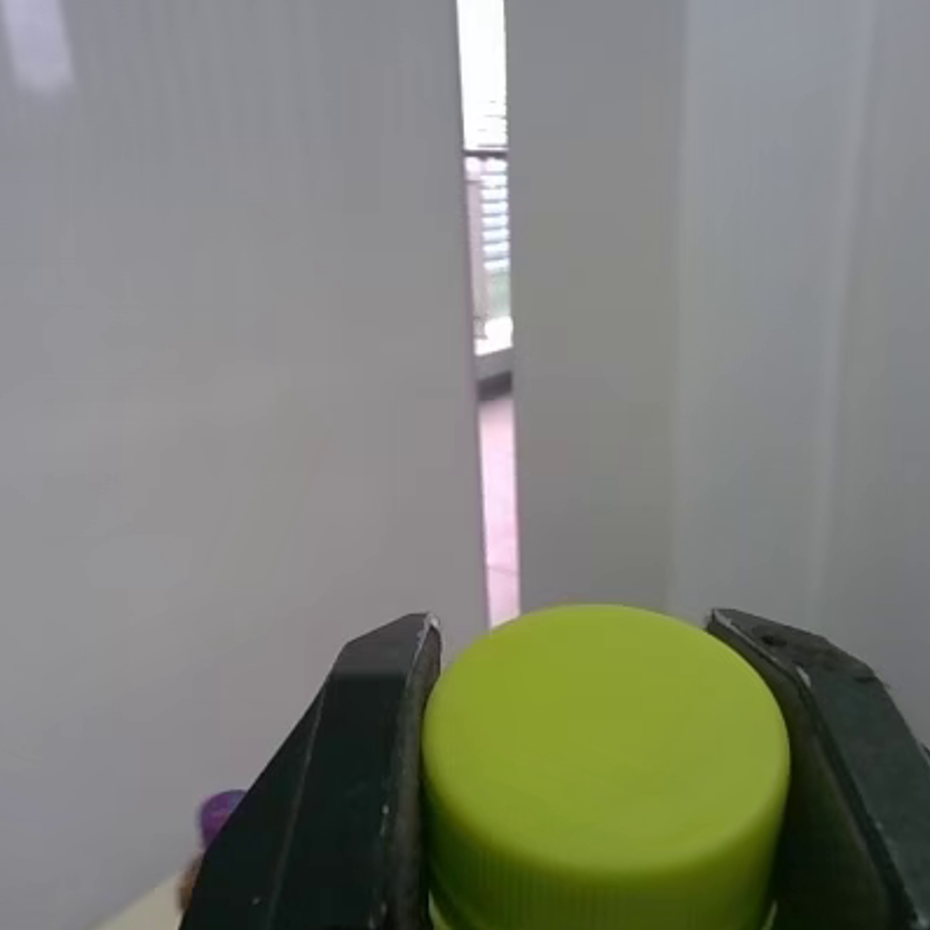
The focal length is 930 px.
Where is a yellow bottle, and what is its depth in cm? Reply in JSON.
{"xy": [610, 748], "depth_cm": 7.3}
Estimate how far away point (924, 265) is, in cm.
81.6
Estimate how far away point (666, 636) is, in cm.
8.5
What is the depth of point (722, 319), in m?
0.875
